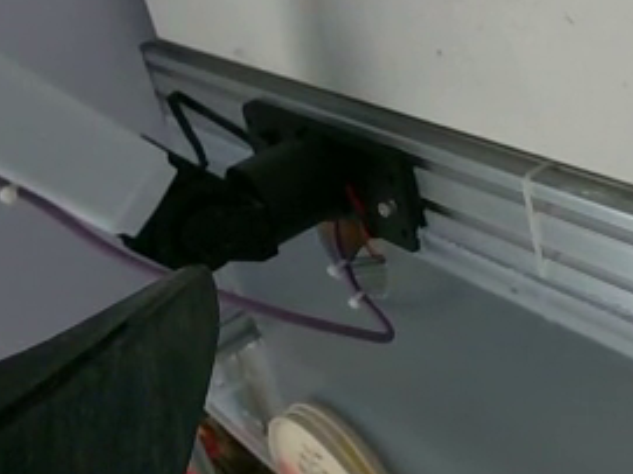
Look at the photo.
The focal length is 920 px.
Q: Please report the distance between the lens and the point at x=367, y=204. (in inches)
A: around 23.9 inches
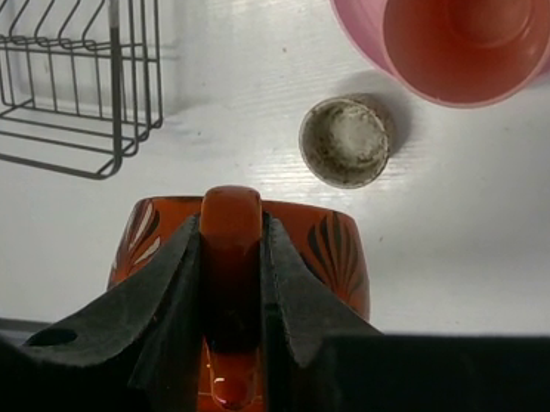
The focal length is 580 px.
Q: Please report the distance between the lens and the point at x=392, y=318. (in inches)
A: around 20.7 inches
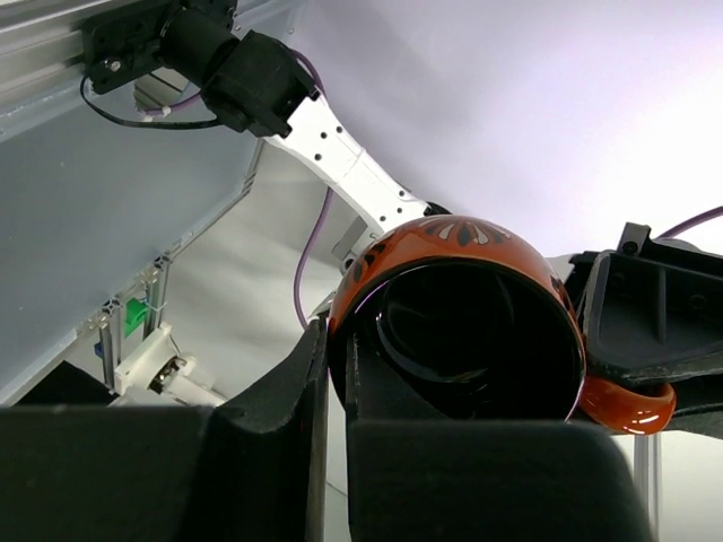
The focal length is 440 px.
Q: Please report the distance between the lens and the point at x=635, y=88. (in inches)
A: around 21.7 inches
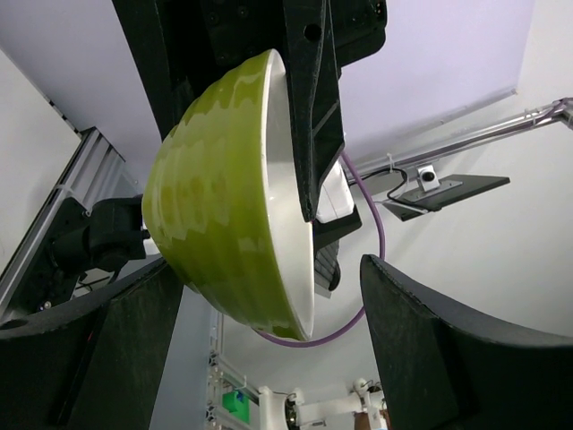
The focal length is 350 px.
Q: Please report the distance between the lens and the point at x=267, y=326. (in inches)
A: around 4.7 inches
